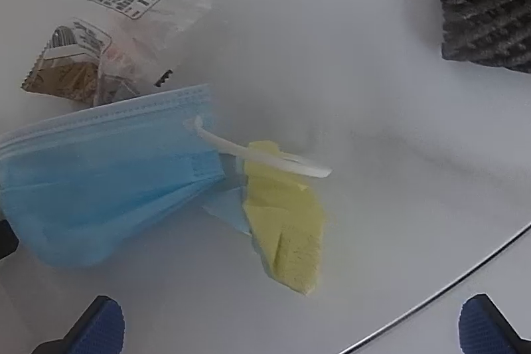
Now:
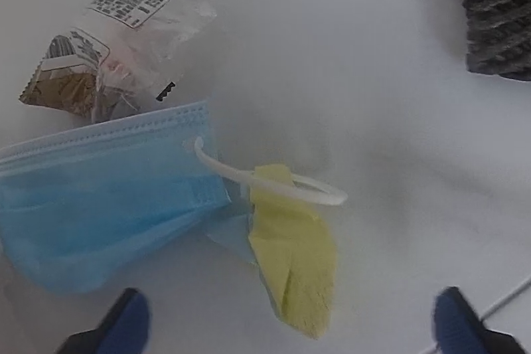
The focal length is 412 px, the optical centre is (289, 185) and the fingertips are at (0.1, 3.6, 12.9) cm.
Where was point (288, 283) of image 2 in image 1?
[279, 247]
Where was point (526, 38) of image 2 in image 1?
[496, 28]
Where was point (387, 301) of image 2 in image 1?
[372, 265]
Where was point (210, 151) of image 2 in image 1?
[209, 128]
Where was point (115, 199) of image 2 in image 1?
[119, 174]
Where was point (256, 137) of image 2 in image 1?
[249, 119]
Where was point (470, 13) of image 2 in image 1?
[445, 6]
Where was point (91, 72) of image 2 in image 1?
[92, 61]
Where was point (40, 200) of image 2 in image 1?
[47, 178]
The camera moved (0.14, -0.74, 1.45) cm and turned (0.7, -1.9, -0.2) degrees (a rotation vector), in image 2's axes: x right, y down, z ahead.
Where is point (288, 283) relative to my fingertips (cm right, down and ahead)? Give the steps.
In image 1: (279, 247)
Lens distortion: small
Without the rotation = (279, 247) rotated by (-0.7, 1.9, 0.2) degrees = (292, 252)
Disparity in y = 252 − 283 = -31 px
Pixels from centre = 252 − 185 = 67 px
Depth = (focal length × move down − pixels from centre × move ahead) ÷ disparity = (412 × (-0.74) − 67 × 1.45) ÷ (-31) = (-304.88 − 97.15) ÷ (-31) = -402.03 ÷ (-31) = 13.0 cm
Right of the camera = (x − centre x) × depth ÷ focal length = (288 − 289) × 13.0 ÷ 412 = 0.0 cm
Down from the camera = (y − centre y) × depth ÷ focal length = (283 − 185) × 13.0 ÷ 412 = 3.1 cm
Offset = (right, down, depth) − fingertips = (0.0, 3.1, 13.0) − (0.1, 3.6, 12.9) = (-0.1, -0.5, 0.1) cm
Would the fingertips close on that exact spot? yes
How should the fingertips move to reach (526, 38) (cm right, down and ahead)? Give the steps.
In image 1: (496, 28)
Lens distortion: too large to triangulate
Estimated depth ≈ 12.9 cm
Right of the camera ≈ 8.9 cm
Down from the camera ≈ -5.5 cm
Offset = (right, down, depth) − fingertips = (8.9, -5.5, 12.9) − (0.1, 3.6, 12.9) = (8.8, -9.1, 0.0) cm
Would the fingertips close on that exact spot? no
